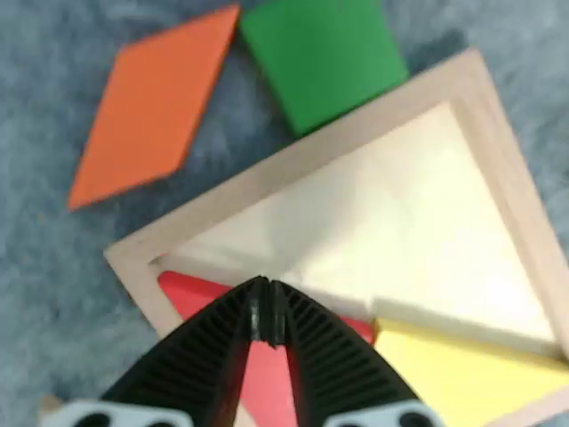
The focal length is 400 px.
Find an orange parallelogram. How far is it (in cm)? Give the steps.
Location: (151, 116)
Opposite edges: (105, 88), (198, 124)
Apparent size = sqrt((198 - 105)^2 + (124 - 88)^2) = 100 px
Real size ≈ 2.6 cm
Depth = focal length * real size / apparent size = 400 * 2.6 / 100 = 10.4 cm
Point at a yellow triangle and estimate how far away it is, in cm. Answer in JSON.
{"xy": [453, 373], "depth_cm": 12.8}
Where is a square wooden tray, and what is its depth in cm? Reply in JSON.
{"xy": [293, 165], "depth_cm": 11.4}
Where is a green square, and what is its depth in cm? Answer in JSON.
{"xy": [320, 62], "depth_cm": 10.7}
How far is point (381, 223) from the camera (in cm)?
12.4
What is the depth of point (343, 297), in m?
0.129
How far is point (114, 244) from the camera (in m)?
0.126
